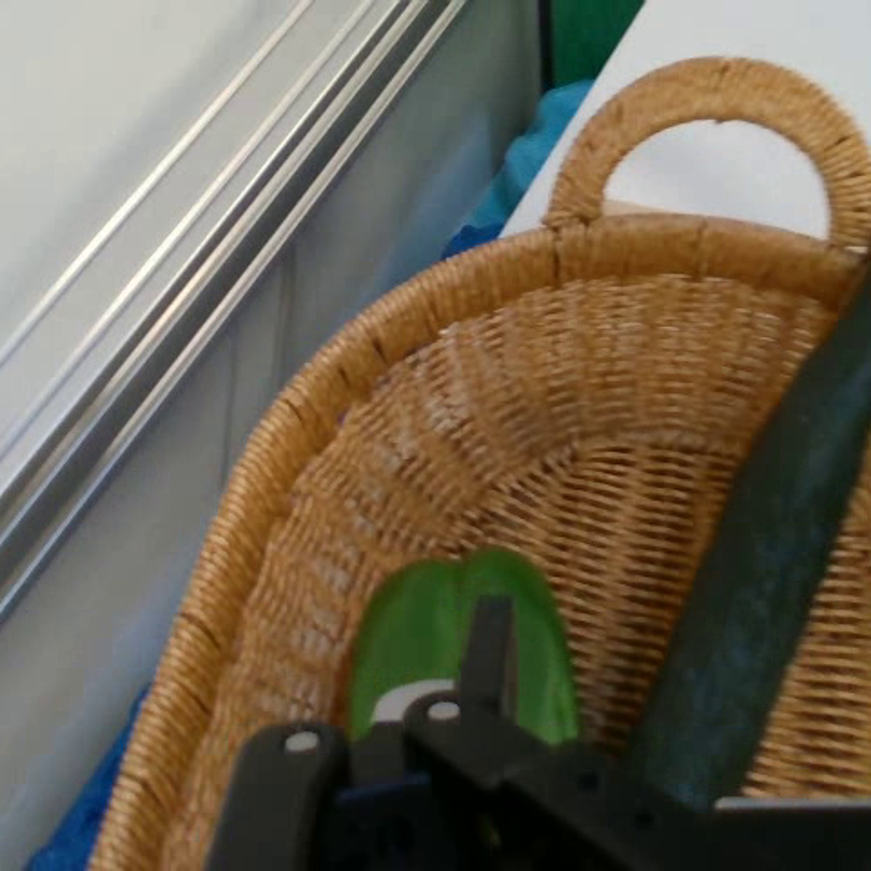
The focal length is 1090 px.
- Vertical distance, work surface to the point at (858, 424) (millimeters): 86
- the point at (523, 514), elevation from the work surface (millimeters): 21
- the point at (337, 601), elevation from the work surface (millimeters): 41
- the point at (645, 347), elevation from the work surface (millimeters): 46
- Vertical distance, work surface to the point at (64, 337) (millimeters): 0
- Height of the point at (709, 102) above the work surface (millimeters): 133
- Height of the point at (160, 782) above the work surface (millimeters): 76
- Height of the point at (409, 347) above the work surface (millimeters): 78
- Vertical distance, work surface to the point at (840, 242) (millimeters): 91
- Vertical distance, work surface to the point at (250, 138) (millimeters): 0
